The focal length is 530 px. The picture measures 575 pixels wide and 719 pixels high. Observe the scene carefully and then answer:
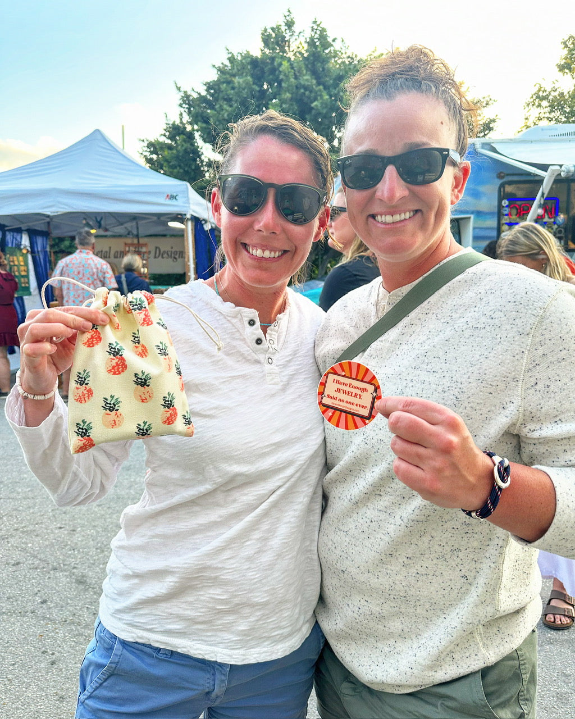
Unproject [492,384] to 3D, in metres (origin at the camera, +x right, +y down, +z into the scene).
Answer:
(0.45, 0.06, 1.18)

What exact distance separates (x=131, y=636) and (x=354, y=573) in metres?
0.60

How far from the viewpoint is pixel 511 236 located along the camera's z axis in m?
3.78

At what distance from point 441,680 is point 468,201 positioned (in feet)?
21.5

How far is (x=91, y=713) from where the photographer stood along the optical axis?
1378mm

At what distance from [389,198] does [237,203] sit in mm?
451

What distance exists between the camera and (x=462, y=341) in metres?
1.23

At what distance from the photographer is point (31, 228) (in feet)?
34.9

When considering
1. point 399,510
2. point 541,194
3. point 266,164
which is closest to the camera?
point 399,510

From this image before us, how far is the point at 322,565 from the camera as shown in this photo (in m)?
1.49

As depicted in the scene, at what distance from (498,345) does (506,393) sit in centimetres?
11

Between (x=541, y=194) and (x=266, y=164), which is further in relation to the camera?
(x=541, y=194)

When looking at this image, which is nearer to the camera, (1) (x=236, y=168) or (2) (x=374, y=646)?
(2) (x=374, y=646)

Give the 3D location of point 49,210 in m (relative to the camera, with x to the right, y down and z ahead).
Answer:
(-3.53, -2.21, 7.95)

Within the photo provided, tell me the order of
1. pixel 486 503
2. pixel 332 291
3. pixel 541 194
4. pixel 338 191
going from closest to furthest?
pixel 486 503, pixel 332 291, pixel 338 191, pixel 541 194

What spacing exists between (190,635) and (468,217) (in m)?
6.72

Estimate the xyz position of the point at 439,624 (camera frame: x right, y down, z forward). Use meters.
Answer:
(0.36, 0.63, 1.27)

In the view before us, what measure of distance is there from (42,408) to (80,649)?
1.95 metres

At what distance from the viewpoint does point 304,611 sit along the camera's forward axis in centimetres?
148

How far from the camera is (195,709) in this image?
1397 mm

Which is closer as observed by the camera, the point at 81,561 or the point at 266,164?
the point at 266,164

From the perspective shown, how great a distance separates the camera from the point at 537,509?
1042 mm

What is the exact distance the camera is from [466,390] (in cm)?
120
